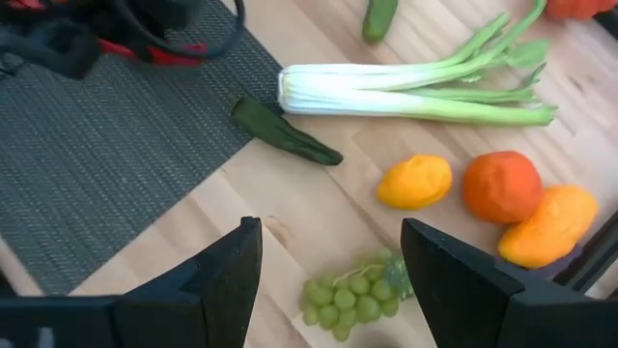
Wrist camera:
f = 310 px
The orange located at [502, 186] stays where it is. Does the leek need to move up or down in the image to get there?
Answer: down
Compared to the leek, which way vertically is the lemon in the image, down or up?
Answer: down
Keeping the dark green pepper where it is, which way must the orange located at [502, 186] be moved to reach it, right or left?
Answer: left
